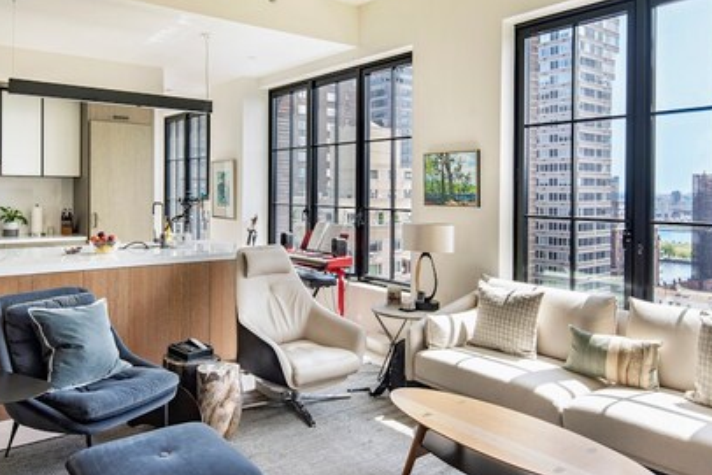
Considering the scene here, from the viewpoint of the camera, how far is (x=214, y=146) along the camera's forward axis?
7.35 meters

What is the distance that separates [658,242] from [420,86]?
220 cm

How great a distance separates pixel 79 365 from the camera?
9.73ft

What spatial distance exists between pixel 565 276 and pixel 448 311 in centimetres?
86

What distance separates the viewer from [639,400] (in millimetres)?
3031

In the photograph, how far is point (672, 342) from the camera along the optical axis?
10.8ft

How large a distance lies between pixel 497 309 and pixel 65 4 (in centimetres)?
373

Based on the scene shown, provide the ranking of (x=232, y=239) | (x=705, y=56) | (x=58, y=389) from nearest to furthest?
1. (x=58, y=389)
2. (x=705, y=56)
3. (x=232, y=239)

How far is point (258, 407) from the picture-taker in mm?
3878

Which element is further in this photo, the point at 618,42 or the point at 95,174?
the point at 95,174

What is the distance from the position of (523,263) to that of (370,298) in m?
1.55

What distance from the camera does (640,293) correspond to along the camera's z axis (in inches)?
150

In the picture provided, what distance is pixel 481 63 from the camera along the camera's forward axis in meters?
4.43

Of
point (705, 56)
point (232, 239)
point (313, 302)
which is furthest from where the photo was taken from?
point (232, 239)

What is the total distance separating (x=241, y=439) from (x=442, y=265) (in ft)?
7.23

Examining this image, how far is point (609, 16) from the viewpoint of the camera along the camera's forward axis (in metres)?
3.89

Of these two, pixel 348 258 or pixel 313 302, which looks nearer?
pixel 313 302

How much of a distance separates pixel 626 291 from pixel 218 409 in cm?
265

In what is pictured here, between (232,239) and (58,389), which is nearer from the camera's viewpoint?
(58,389)

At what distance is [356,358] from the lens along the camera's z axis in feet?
12.6

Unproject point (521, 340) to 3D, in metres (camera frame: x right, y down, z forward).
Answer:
(1.03, 0.64, 3.77)

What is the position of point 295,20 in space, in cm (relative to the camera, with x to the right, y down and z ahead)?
(-53, -189, 493)

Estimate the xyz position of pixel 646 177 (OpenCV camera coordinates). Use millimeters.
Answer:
(1788, -378, 3733)
